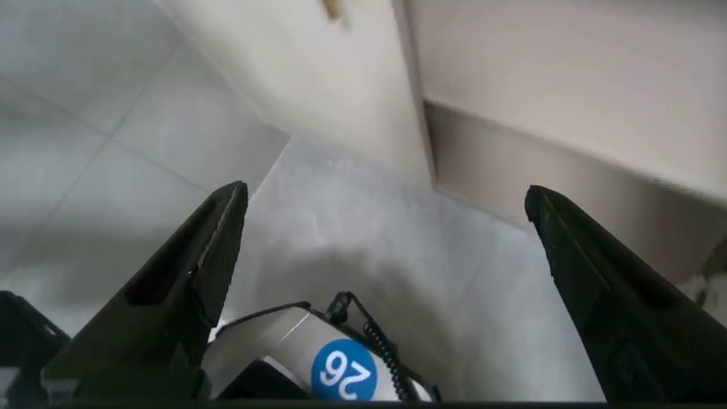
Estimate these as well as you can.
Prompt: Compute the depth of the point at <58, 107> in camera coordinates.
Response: 20 in

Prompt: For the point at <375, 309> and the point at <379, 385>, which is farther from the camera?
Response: the point at <375, 309>

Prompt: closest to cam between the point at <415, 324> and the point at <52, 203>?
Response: the point at <52, 203>

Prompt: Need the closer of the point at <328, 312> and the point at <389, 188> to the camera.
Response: the point at <328, 312>

